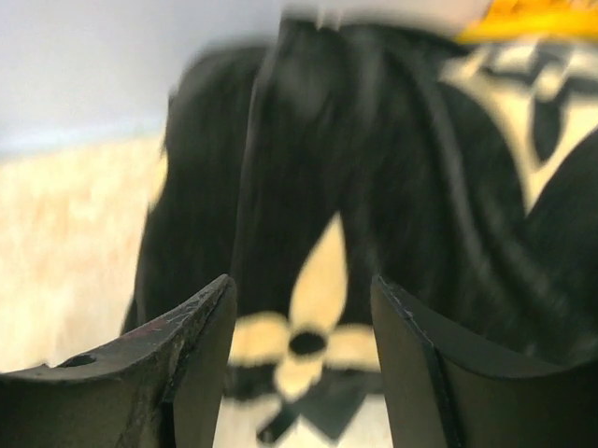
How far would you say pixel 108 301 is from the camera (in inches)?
18.38

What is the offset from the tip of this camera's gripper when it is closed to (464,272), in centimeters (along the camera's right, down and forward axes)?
(10.8, 1.1, 11.4)

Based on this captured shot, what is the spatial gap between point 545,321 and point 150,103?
515mm

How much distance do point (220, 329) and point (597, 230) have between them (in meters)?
0.246

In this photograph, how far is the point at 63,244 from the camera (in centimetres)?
50.6

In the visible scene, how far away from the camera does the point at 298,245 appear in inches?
11.01

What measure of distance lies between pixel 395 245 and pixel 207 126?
0.595ft

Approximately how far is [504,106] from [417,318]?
0.225 m

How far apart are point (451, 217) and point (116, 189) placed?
1.443ft

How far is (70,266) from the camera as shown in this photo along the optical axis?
49.1 cm

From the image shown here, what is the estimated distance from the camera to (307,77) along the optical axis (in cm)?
30.3

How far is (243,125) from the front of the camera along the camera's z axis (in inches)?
12.32

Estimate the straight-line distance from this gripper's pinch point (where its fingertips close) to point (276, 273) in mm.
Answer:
139

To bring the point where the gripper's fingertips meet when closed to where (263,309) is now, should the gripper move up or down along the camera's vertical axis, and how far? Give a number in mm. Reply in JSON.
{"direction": "down", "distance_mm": 40}

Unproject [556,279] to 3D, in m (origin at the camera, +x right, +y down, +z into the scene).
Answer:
(0.167, 0.036, 0.253)

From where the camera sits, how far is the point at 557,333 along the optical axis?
263 mm

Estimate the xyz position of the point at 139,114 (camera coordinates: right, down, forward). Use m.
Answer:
(-0.218, -0.151, 0.563)

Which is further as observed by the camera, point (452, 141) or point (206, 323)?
point (452, 141)

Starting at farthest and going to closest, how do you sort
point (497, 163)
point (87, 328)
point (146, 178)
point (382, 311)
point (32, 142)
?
1. point (32, 142)
2. point (146, 178)
3. point (87, 328)
4. point (497, 163)
5. point (382, 311)

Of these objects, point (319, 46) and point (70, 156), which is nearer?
point (319, 46)

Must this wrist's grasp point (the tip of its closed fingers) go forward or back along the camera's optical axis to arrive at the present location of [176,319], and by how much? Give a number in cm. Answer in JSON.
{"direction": "back", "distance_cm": 4.9}

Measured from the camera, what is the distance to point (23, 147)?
580mm

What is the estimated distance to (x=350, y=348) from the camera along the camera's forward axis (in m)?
0.300

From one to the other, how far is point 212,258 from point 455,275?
0.568ft

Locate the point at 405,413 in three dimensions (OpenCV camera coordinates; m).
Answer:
(0.026, 0.047, 0.098)

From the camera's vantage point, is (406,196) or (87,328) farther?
(87,328)

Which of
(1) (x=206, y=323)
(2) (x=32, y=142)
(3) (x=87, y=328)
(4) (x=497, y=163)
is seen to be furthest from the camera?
(2) (x=32, y=142)
